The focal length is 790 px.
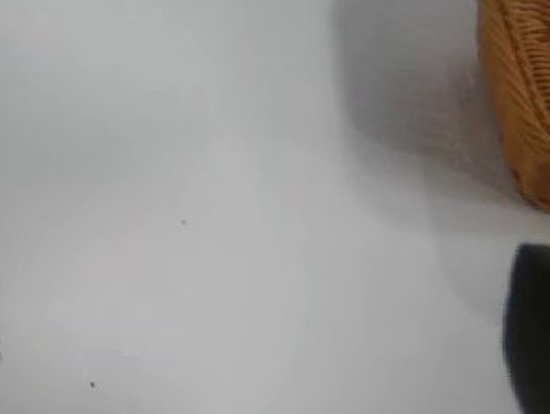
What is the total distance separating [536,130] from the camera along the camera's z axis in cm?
37.5

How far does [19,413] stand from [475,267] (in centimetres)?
23.6

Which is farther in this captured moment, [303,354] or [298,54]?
[298,54]

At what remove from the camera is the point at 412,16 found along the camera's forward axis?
53.0cm

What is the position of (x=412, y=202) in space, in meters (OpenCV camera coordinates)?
(0.076, -0.003, 0.445)

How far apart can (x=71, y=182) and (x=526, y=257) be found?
347mm

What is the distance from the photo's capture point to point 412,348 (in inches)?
15.62

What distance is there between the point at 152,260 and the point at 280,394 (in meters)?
0.093

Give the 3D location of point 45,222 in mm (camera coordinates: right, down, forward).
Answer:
(-120, 8, 416)

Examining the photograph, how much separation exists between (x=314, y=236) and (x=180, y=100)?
118mm

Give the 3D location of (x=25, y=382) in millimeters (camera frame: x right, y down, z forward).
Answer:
(-114, 79, 368)

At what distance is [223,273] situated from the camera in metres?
0.409

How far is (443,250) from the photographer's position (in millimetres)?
430

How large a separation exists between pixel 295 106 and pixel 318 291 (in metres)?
0.123

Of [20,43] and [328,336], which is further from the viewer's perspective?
[20,43]

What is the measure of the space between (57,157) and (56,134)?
0.016 meters

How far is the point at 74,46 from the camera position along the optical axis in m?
0.486

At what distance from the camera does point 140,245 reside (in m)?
0.414

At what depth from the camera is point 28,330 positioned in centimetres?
38.3

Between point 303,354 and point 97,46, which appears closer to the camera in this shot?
point 303,354

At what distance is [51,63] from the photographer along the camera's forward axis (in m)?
0.476
